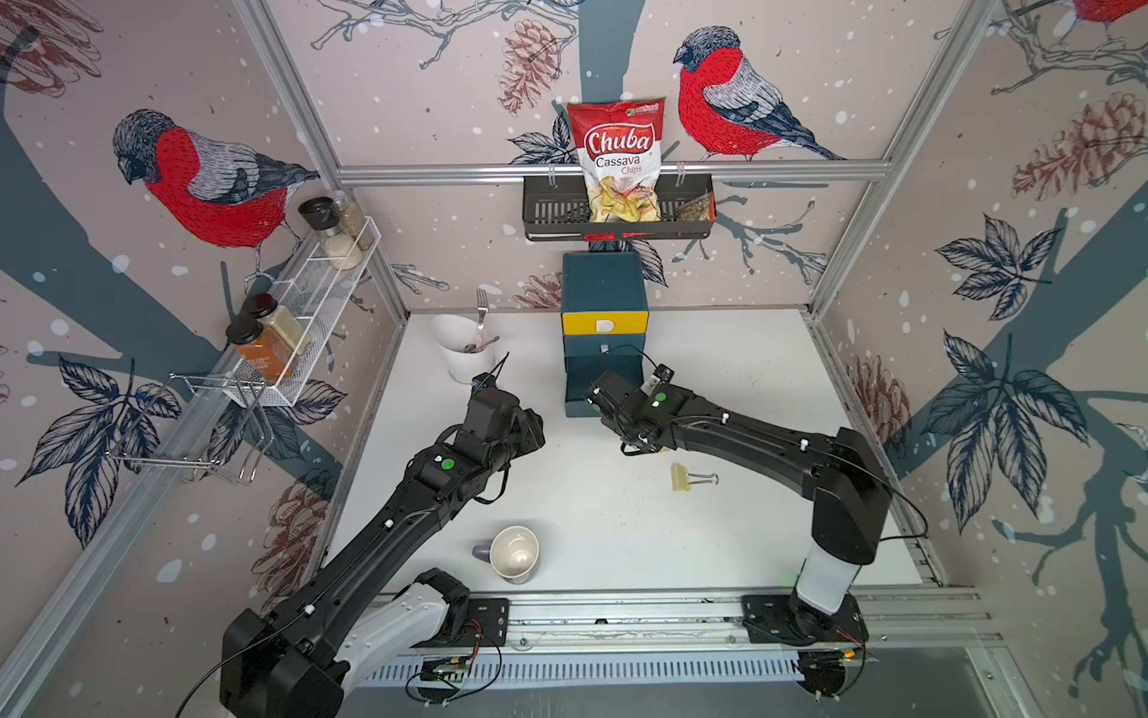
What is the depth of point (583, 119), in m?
0.807
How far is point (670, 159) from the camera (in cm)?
96.1
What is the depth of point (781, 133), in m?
0.918
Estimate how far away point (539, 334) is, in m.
1.200
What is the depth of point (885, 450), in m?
0.998
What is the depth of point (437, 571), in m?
0.690
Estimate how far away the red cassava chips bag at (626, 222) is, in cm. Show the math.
True size ≈ 14.2 cm
Edges: (591, 222), (660, 222)
Apparent size = 660 − 591 = 69 px
Focal length ≈ 430 px
Depth = focal length × true size ÷ apparent size = 430 × 14.2 ÷ 69 = 88.5 cm
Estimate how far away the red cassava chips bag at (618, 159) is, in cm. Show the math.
True size ≈ 15.5 cm
Edges: (579, 159), (658, 159)
Apparent size = 658 − 579 = 79 px
Depth = focal length × true size ÷ apparent size = 430 × 15.5 ÷ 79 = 84.4 cm
